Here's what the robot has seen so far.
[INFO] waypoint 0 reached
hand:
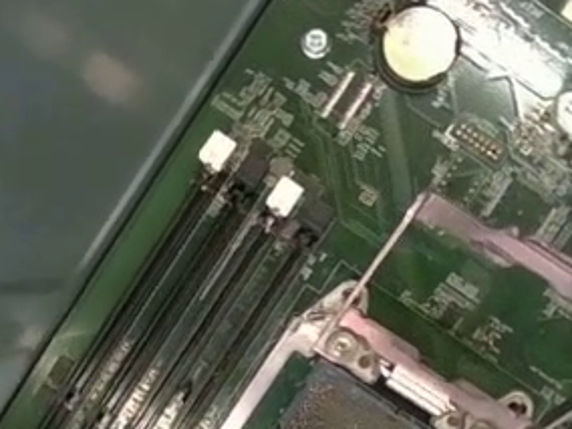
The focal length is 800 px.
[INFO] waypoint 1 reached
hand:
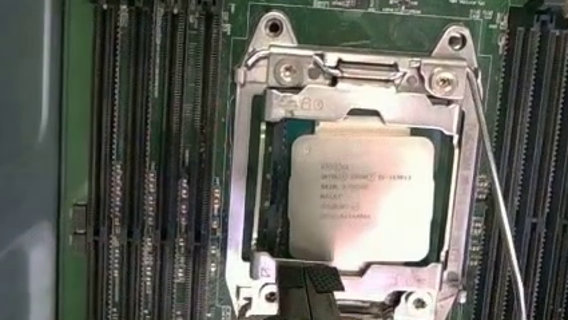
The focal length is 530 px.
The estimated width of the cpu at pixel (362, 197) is 4.4 cm.
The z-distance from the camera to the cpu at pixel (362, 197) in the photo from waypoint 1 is 16.0 cm.
